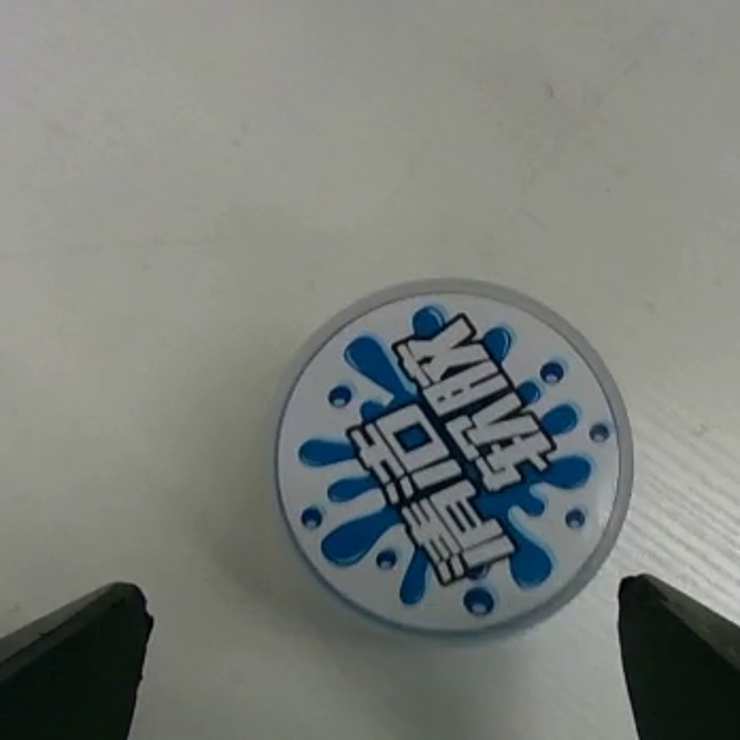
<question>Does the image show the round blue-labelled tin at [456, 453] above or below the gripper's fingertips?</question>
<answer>above</answer>
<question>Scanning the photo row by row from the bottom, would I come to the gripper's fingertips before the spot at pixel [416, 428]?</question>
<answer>yep</answer>
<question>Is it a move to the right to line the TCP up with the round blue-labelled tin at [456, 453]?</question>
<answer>yep</answer>
